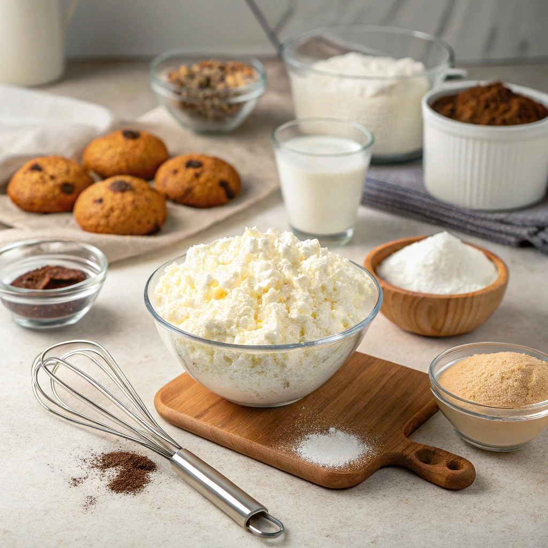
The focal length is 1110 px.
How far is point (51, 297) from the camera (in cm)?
88.0
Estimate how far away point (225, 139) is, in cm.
125.6
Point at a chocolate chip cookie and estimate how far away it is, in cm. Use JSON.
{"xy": [121, 207], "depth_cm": 102.8}
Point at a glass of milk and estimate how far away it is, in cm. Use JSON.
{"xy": [322, 175], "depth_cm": 100.6}
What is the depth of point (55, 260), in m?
0.953
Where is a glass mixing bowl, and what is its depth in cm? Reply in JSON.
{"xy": [261, 362], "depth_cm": 73.0}
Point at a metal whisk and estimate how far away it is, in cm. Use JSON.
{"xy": [137, 426], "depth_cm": 78.6}
